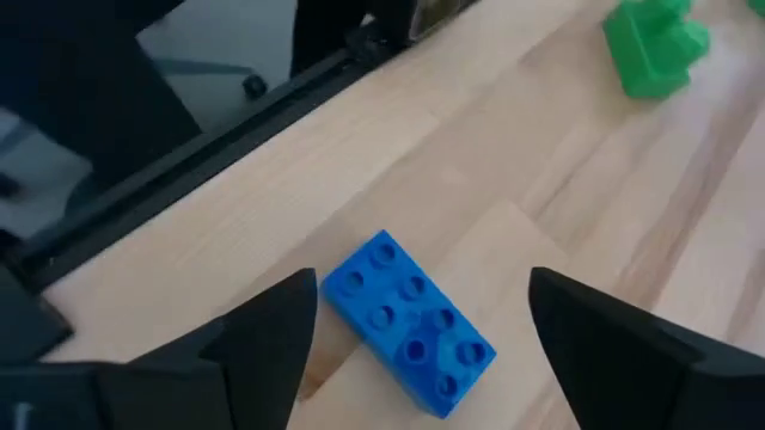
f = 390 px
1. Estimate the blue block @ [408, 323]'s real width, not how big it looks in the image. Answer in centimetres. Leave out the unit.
3.2
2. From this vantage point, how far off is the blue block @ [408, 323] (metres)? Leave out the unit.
0.138
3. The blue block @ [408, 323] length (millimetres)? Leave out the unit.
62
